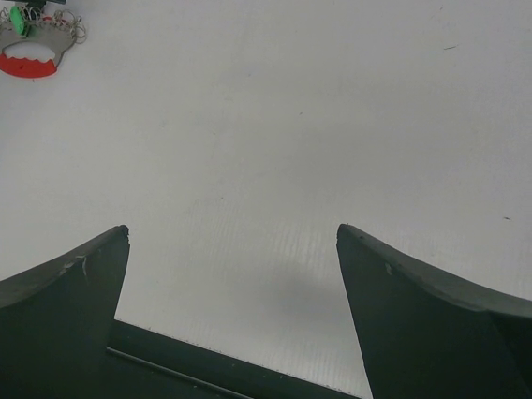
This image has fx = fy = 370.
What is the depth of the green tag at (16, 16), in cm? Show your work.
Actual size ≈ 4.1 cm
Edges: (12, 6), (23, 33)
Apparent size = √((23 − 12)² + (33 − 6)²) = 29 px
Depth = focal length × actual size ÷ apparent size = 370 × 4.1 ÷ 29 = 52.3 cm
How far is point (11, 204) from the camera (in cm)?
47.4
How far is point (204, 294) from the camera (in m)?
0.378
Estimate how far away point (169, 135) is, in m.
0.428
